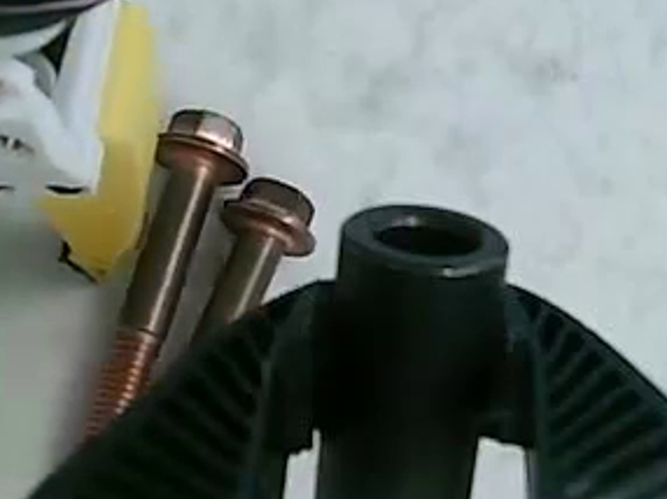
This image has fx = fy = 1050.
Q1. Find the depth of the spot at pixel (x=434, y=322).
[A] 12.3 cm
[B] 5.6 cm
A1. A

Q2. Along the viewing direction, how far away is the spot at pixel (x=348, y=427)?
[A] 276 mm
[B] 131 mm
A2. B

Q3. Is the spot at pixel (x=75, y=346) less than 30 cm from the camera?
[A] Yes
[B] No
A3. A

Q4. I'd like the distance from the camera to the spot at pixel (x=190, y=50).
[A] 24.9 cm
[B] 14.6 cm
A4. A

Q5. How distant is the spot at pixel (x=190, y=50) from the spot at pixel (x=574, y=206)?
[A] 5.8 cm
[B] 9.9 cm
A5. B

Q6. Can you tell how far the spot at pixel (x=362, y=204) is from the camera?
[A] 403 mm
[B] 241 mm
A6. B

